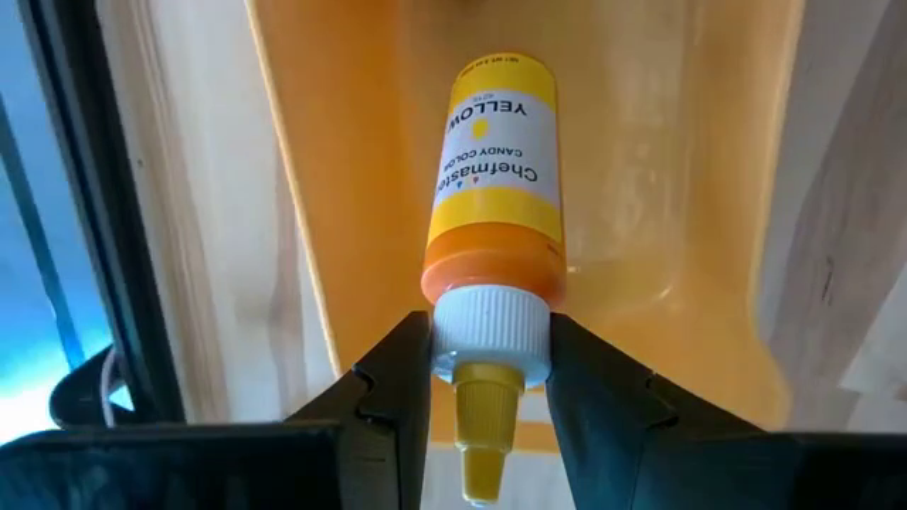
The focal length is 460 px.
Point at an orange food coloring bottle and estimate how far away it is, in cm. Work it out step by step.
Position in the image: (492, 275)
Edge pixels: (425, 267), (563, 288)
Apparent size = √((563 - 425)² + (288 - 267)²) = 140 px
Real size ≈ 3.1 cm
Depth = focal length × real size / apparent size = 460 × 3.1 / 140 = 10.2 cm
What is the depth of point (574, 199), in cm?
19.6
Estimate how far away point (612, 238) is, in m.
0.20
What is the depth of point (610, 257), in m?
0.20
